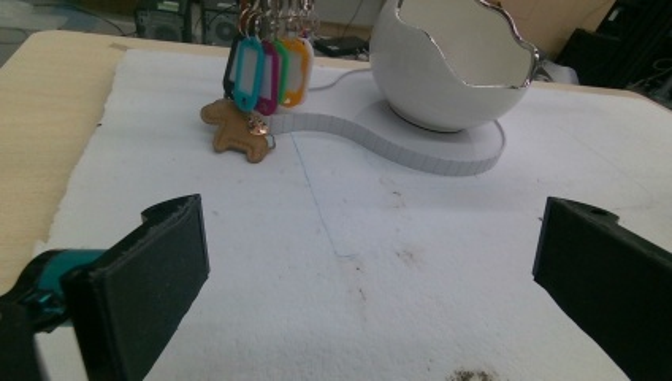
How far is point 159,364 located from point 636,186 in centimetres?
42.2

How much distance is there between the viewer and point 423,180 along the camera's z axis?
263 millimetres

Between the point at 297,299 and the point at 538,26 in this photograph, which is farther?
the point at 538,26

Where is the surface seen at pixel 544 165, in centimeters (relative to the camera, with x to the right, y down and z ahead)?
(19.8, -2.3, 32.5)

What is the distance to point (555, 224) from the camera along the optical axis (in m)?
0.088

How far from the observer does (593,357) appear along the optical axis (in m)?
0.177

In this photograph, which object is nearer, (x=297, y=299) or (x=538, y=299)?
(x=297, y=299)

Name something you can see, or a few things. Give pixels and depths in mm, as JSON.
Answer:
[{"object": "small brown horse-shaped leather charm", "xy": [238, 132], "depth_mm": 239}]

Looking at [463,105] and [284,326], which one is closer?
[284,326]

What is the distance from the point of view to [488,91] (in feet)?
0.803

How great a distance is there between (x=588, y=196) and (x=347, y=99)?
0.229 m

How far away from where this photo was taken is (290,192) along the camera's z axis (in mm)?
221

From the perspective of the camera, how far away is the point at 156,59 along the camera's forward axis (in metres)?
0.319

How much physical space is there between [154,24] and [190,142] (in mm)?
1287

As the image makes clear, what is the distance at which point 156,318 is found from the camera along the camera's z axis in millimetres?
65

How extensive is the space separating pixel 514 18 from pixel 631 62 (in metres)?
0.973

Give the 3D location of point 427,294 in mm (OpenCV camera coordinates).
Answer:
(49, 56, 184)

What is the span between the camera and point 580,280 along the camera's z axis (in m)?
0.080
